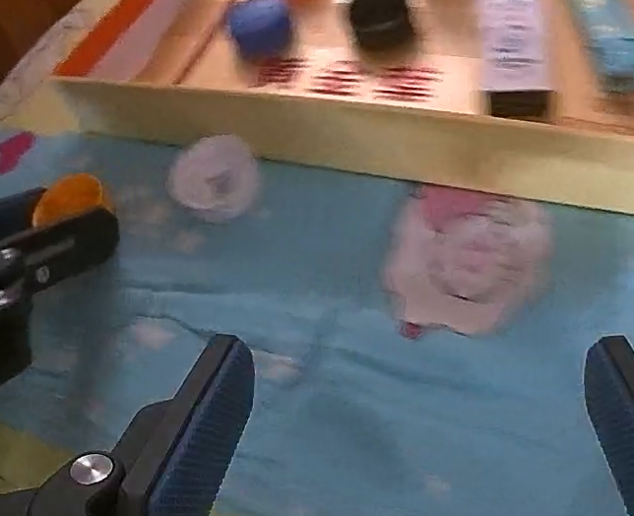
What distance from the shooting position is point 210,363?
108 millimetres

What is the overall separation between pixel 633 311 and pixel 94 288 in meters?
0.17

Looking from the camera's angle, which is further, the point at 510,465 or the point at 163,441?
the point at 510,465

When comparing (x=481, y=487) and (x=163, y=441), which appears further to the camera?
(x=481, y=487)

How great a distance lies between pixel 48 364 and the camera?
0.632ft

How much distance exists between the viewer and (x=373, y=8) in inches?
9.22

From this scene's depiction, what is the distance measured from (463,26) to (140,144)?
14.1 centimetres

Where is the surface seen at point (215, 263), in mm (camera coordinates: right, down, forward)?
(-33, 2, 197)

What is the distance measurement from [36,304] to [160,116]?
8.4 cm

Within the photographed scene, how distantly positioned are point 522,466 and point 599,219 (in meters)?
0.08

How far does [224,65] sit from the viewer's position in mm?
254

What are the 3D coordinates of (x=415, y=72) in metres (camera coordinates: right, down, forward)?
(0.037, -0.070, 0.221)

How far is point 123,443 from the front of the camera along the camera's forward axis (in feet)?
0.29

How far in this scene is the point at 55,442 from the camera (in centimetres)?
17.5

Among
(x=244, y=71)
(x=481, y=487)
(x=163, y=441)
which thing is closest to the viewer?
(x=163, y=441)

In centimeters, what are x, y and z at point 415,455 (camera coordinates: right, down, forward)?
(2.3, 5.0, 14.6)

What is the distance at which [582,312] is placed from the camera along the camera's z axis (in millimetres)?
152

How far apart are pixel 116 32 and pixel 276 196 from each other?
0.416 ft

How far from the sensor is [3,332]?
12.9cm

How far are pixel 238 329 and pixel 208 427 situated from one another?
85mm

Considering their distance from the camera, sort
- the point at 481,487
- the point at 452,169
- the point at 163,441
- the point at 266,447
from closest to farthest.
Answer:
the point at 163,441
the point at 481,487
the point at 266,447
the point at 452,169

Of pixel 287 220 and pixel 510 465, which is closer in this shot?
pixel 510 465

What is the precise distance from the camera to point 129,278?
0.20 m
